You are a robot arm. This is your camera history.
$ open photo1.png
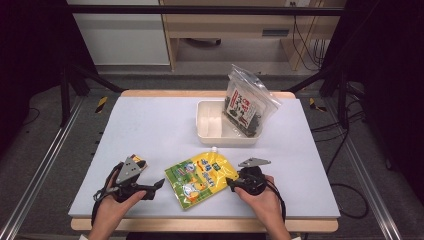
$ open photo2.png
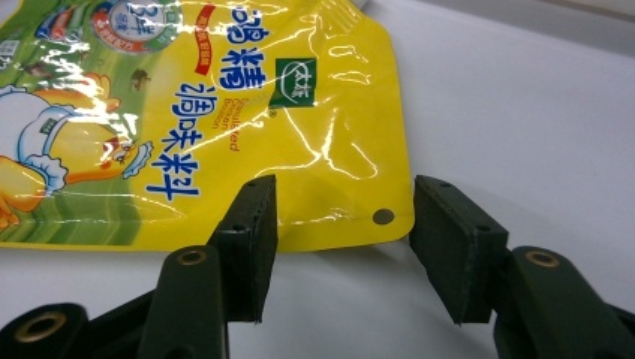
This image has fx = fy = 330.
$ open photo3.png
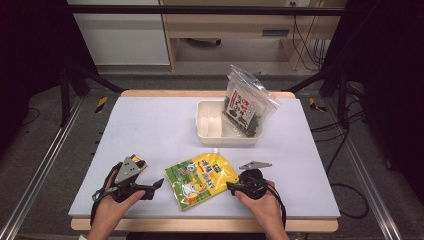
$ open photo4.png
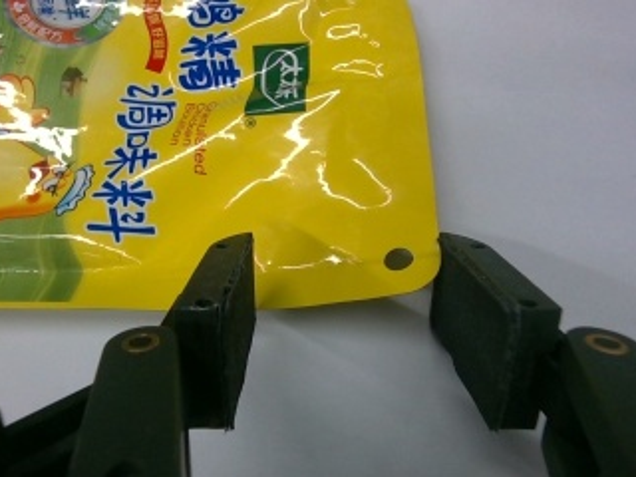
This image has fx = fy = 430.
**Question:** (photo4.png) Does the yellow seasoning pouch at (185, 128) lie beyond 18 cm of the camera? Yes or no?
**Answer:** No.

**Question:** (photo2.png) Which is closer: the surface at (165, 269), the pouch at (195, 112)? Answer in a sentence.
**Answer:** Of the surface at (165, 269) and the pouch at (195, 112), the one in front from the camera's view is the surface at (165, 269).

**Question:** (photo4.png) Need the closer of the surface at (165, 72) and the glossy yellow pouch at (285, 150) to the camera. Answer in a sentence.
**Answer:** Of the surface at (165, 72) and the glossy yellow pouch at (285, 150), the camera is closer to the glossy yellow pouch at (285, 150).

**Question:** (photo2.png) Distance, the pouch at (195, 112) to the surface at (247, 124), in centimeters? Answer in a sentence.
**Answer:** As the crow flies, the pouch at (195, 112) to the surface at (247, 124) is 3 cm.

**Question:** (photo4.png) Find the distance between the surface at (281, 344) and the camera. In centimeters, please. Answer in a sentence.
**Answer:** The surface at (281, 344) is at a depth of 11 cm.

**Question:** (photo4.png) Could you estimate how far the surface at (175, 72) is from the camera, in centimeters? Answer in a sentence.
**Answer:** The picture puts the surface at (175, 72) at a depth of 15 cm.

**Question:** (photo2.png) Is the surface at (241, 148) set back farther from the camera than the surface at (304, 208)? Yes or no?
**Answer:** Yes.

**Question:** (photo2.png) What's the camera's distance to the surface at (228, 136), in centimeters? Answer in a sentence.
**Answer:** The distance from the camera to the surface at (228, 136) is 13 cm.

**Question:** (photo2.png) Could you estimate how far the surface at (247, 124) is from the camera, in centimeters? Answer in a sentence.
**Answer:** The camera sees the surface at (247, 124) at a depth of 14 cm.

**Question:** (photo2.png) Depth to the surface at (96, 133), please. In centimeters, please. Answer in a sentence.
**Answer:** The distance from the camera to the surface at (96, 133) comes out to 14 cm.

